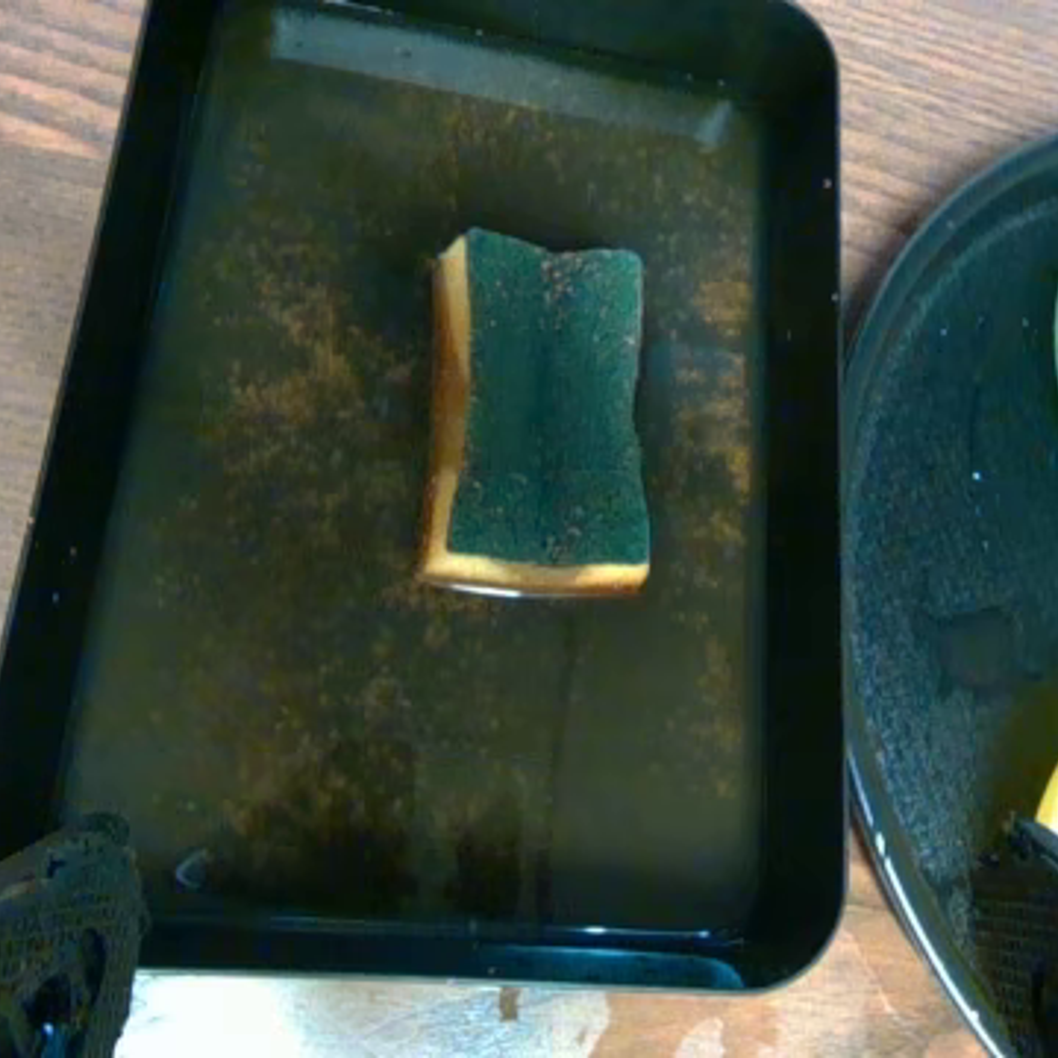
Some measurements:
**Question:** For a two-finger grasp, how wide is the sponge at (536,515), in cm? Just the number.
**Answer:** 5.1

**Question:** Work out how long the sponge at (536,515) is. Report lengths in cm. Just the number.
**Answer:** 8.9

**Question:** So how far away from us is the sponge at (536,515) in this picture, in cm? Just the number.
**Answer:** 23.2

